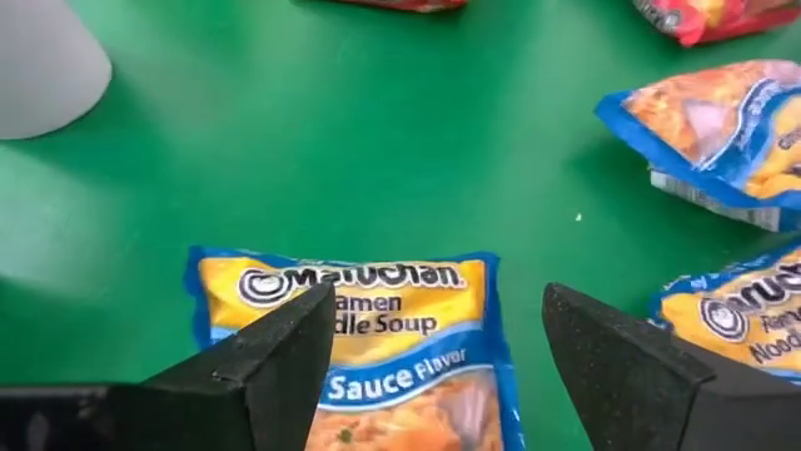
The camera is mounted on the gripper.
alignment offset from the gripper axis to the blue-yellow noodle packet @ [421, 388] = 0.4 cm left, 5.7 cm down
remaining stroke from the fingertips to the blue-yellow noodle packet @ [421, 388] = 3.0 cm
